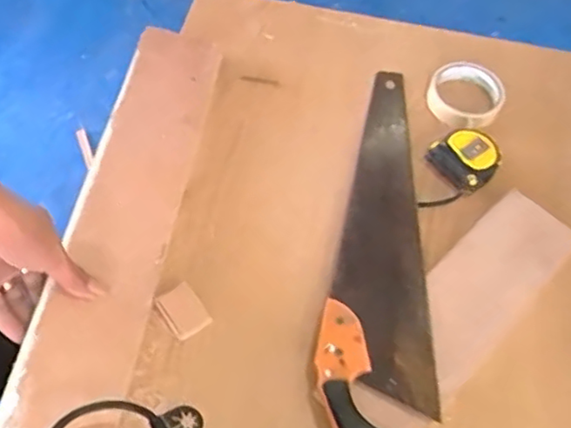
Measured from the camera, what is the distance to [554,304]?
630 millimetres

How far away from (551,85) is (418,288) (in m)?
0.38

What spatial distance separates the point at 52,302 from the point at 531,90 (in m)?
0.64

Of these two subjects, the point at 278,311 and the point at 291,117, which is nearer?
the point at 278,311

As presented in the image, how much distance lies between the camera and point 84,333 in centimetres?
57.2

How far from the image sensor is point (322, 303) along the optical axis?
0.61 metres

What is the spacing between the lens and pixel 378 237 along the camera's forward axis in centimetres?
66.5

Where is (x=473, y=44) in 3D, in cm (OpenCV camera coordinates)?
(24.6, -22.1, 80.6)

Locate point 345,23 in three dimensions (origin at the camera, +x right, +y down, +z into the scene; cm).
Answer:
(8.3, -26.2, 84.9)

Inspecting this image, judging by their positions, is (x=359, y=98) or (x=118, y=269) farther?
(x=359, y=98)

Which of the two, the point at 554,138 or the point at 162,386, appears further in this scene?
the point at 554,138

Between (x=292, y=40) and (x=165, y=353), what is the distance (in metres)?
0.46

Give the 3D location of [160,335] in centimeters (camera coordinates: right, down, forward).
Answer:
(-12.0, 11.7, 59.8)

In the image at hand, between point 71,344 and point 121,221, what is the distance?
14.2 cm

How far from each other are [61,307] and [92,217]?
107 mm

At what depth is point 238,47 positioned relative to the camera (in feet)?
2.62

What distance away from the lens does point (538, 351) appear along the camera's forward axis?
61.1 centimetres

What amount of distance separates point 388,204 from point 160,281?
0.26 meters

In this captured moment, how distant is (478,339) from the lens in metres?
0.61

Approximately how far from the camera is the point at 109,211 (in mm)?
658

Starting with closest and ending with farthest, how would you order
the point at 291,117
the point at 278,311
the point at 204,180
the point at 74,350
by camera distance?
the point at 74,350, the point at 278,311, the point at 204,180, the point at 291,117

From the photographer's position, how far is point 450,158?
2.293 feet

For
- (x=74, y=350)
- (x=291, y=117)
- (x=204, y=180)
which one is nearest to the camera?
(x=74, y=350)
